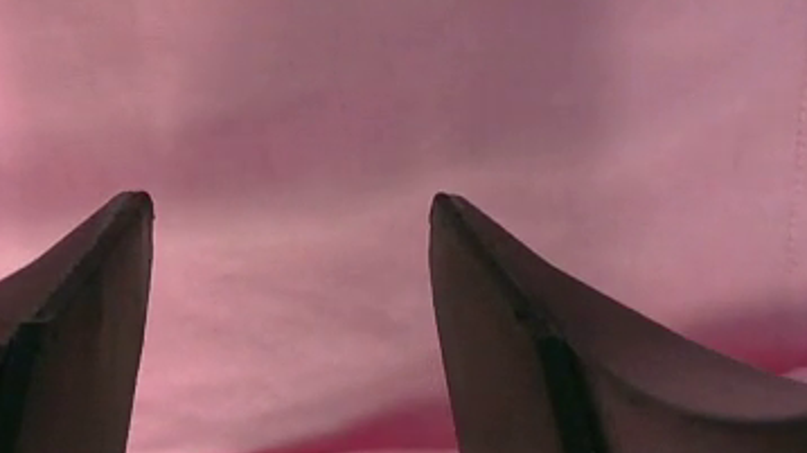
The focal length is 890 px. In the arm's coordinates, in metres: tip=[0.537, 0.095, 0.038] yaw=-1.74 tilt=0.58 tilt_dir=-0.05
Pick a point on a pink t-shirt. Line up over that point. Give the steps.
Pink t-shirt: pixel (289, 66)
Where the gripper would land: (297, 167)
Gap right in the image ≈ -0.001 m
Gap up in the image ≈ 0.020 m
Image right, in the arm's axes = (cos(yaw), sin(yaw)) = (cos(-1.74), sin(-1.74)) = (-0.168, -0.986)
Image up, in the arm's axes = (-sin(yaw), cos(yaw)) = (0.986, -0.168)
Move = gap right × image right + gap up × image up = -0.001 × (-0.168, -0.986) + 0.020 × (0.986, -0.168) = (0.020, -0.002) m
Target = tip + move = (0.537, 0.095) + (0.020, -0.002) = (0.557, 0.093) m
Length of the move = √(0.020² + (-0.002)²) = 0.02010 m
Lined up to begin with (within 0.02 m)? 0.02010 ≥ 0.02, so no
